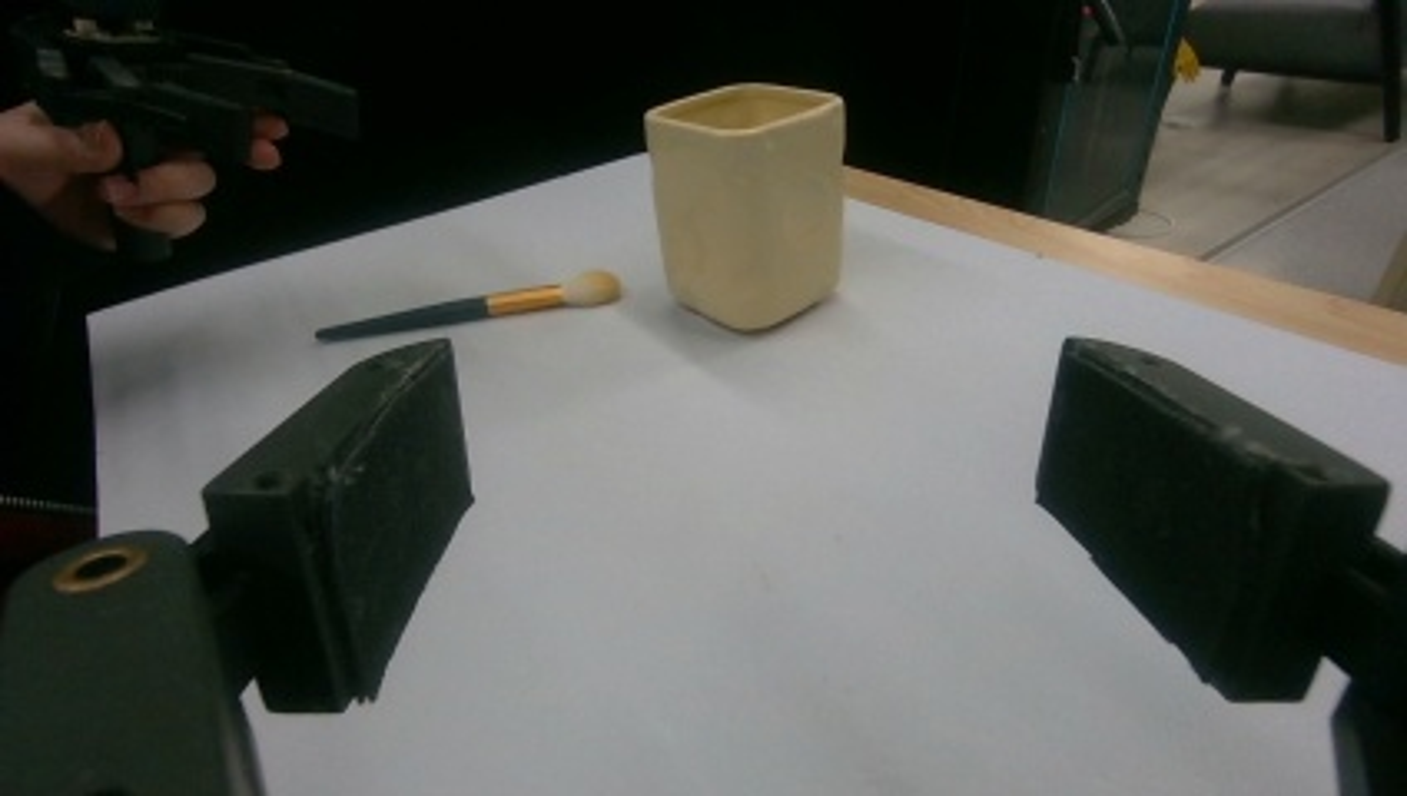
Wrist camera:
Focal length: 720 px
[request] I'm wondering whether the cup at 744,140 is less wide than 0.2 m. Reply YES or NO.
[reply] YES
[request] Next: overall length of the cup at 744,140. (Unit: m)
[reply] Estimated 0.143 m.
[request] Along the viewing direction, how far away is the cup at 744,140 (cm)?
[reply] 33.2 cm.
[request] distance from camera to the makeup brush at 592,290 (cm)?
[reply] Looks like 44.4 cm.
